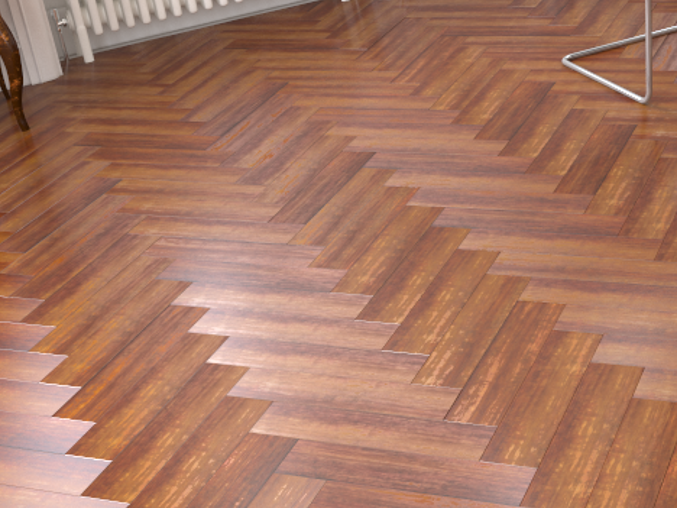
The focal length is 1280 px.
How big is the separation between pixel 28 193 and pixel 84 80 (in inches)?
48.5

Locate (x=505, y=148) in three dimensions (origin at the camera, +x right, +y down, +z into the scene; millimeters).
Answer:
(566, -356, 4340)

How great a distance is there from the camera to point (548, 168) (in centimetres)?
413

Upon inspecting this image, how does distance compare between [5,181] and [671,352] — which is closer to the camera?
[671,352]

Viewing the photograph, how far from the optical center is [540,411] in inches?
114

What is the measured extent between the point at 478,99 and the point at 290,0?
1.91 metres

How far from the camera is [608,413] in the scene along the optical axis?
9.36 feet

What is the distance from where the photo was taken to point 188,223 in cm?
416

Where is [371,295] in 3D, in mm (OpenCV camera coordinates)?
(91, 116, 3534)

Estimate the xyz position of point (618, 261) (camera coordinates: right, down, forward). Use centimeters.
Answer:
(77, 2, 350)

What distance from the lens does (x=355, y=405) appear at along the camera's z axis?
3.04 m

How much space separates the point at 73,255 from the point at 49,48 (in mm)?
1945

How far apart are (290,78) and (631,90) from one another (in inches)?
56.6

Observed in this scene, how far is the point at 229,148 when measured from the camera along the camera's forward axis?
4719 millimetres

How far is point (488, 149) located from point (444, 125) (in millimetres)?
313

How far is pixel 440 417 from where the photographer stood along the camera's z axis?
294 centimetres

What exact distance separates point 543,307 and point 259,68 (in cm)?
252

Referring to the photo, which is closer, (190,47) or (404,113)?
(404,113)

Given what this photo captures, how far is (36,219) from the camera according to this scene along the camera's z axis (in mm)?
4382

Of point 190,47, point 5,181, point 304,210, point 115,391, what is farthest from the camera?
point 190,47

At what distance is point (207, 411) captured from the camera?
3.12m

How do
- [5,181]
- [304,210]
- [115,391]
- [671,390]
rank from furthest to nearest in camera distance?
[5,181], [304,210], [115,391], [671,390]
